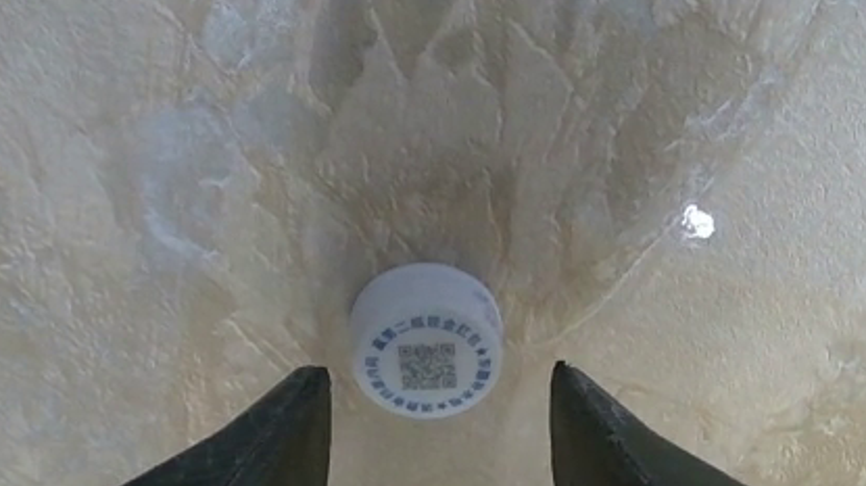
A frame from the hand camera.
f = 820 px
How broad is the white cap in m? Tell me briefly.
That'd be about 0.028 m.
